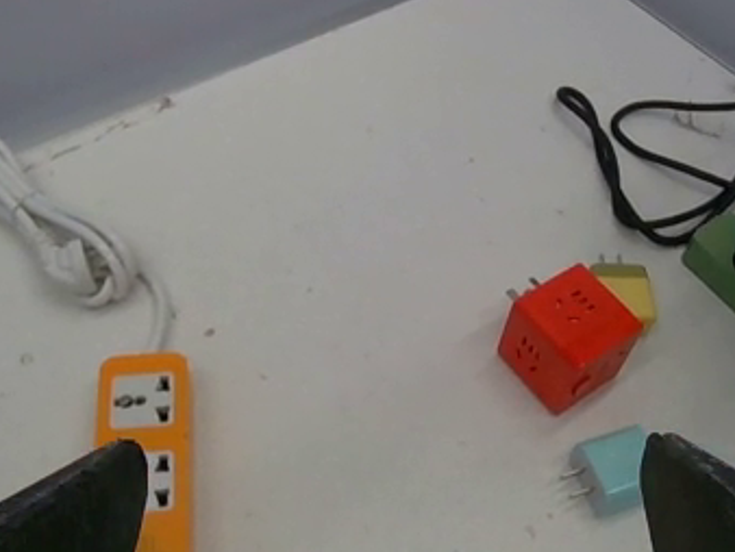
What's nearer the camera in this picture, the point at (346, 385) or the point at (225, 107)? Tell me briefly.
The point at (346, 385).

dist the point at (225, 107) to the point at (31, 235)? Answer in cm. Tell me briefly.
roughly 19.1cm

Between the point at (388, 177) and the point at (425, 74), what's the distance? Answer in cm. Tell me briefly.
Approximately 12.8cm.

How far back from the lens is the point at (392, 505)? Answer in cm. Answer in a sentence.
That's 48.1cm.

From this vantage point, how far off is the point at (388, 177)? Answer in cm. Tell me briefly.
About 64.3cm.

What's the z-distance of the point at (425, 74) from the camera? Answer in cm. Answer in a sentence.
The point at (425, 74) sits about 72.1cm away.

